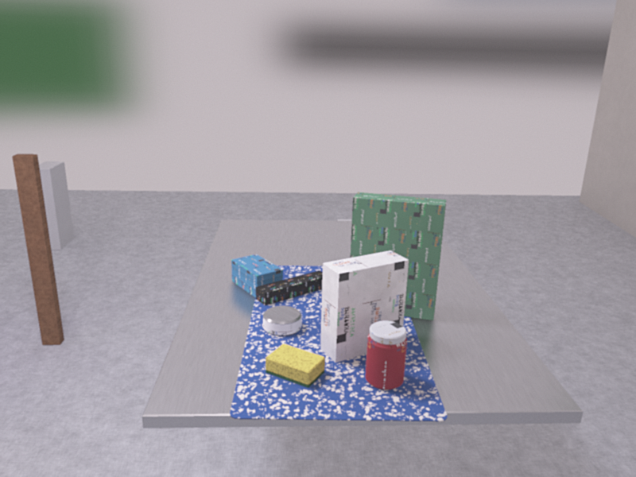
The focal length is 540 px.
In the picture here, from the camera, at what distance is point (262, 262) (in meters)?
1.406

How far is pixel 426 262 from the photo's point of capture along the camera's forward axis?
1220 mm

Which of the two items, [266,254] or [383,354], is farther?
[266,254]

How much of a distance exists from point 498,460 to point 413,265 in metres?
1.176

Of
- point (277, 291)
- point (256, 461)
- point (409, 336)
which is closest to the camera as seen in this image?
point (409, 336)

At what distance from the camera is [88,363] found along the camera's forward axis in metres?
2.553

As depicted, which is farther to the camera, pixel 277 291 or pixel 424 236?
pixel 277 291

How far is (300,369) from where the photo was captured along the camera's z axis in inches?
39.09

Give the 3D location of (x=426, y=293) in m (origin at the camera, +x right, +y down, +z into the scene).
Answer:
(0.248, 0.126, 1.243)

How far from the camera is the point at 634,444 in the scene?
2.107m

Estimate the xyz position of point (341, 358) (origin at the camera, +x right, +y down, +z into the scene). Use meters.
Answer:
(0.047, 0.238, 1.082)

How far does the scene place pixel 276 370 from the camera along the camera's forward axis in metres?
1.023

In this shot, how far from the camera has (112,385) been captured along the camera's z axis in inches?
94.33

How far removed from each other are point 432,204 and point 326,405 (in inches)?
19.18

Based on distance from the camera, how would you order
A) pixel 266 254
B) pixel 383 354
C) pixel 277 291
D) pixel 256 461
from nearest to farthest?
1. pixel 383 354
2. pixel 277 291
3. pixel 266 254
4. pixel 256 461

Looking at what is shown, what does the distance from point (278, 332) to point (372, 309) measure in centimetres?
21.8

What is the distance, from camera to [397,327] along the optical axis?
3.265 ft

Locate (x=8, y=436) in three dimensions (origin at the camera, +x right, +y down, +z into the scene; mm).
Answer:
(-1178, 751, 2070)

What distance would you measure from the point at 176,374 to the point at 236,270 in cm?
42.2

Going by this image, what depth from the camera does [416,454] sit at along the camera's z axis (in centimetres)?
202.8

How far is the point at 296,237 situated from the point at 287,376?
0.833m

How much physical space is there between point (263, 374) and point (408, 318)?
0.398 meters

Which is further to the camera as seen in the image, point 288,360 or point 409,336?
point 409,336
